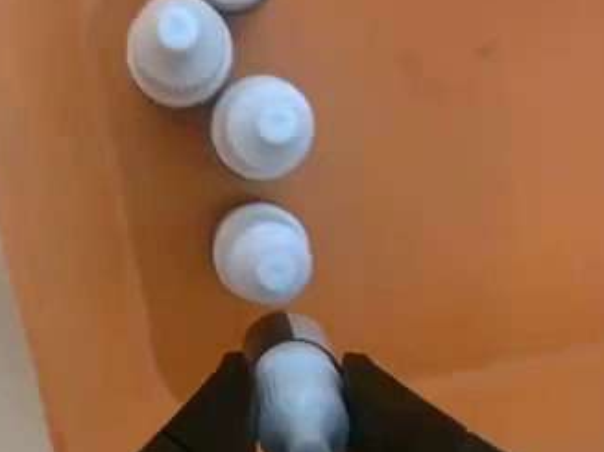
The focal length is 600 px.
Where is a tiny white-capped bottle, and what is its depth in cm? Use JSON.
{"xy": [178, 35], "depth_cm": 10.9}
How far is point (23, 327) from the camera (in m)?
0.138
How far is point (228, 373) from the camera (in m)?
0.097
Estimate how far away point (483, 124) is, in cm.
14.1
